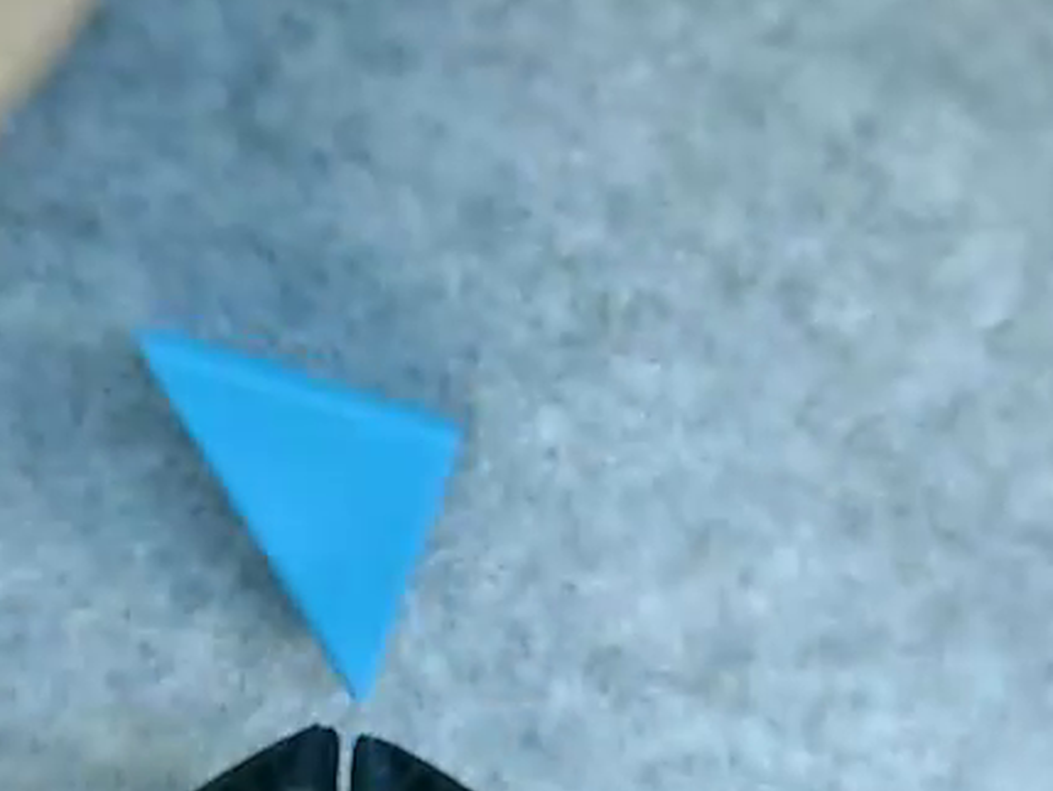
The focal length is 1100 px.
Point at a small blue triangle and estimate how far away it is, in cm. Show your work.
Pixel: (332, 470)
Endpoints: (245, 519), (420, 411)
Size in the image = sqrt((420 - 245)**2 + (519 - 411)**2) = 206 px
Actual size ~ 2.2 cm
Depth = focal length * actual size / size in the image = 1100 * 2.2 / 206 = 11.7 cm
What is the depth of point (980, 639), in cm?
14.1
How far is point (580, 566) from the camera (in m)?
0.13
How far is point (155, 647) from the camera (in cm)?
13.5
